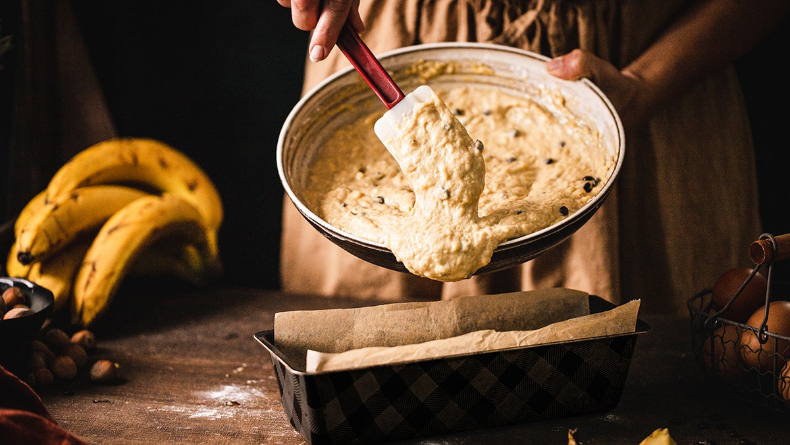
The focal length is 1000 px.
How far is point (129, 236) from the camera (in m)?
0.923
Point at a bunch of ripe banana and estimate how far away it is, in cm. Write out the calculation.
Location: (117, 225)
Edge pixels: (6, 264), (214, 190)
Apparent span = √((214 − 6)² + (264 − 190)²) = 221 px
Real span ≈ 21.1 cm
Distance = focal length × real span / apparent span = 1000 × 21.1 / 221 = 95.5 cm
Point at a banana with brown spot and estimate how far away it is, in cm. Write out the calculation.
Location: (130, 245)
Edge pixels: (71, 306), (189, 203)
Apparent span = √((189 − 71)² + (306 − 203)²) = 157 px
Real span ≈ 14.5 cm
Distance = focal length × real span / apparent span = 1000 × 14.5 / 157 = 92.4 cm
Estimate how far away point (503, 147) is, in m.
0.816
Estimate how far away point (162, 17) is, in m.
1.158
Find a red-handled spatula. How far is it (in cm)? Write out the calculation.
Location: (379, 82)
Edge pixels: (342, 28), (402, 115)
Apparent span = √((402 − 342)² + (115 − 28)²) = 106 px
Real span ≈ 7.7 cm
Distance = focal length × real span / apparent span = 1000 × 7.7 / 106 = 72.6 cm
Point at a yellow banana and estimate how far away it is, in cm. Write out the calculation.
Location: (141, 173)
Edge pixels: (68, 160), (216, 188)
Apparent span = √((216 − 68)² + (188 − 160)²) = 151 px
Real span ≈ 15.3 cm
Distance = focal length × real span / apparent span = 1000 × 15.3 / 151 = 101.3 cm
